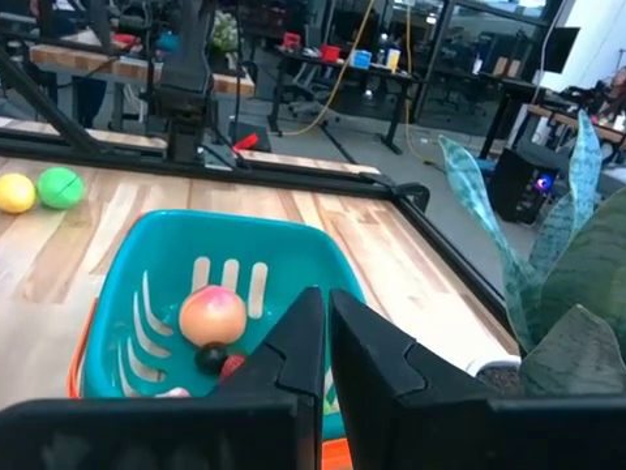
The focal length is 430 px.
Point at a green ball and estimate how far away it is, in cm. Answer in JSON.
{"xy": [58, 183], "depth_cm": 61.1}
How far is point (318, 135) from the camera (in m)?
3.593
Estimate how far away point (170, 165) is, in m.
0.790
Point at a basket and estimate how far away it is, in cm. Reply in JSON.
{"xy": [188, 250], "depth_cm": 45.1}
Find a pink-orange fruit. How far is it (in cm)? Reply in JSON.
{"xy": [211, 315], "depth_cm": 38.7}
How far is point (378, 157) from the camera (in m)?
3.548
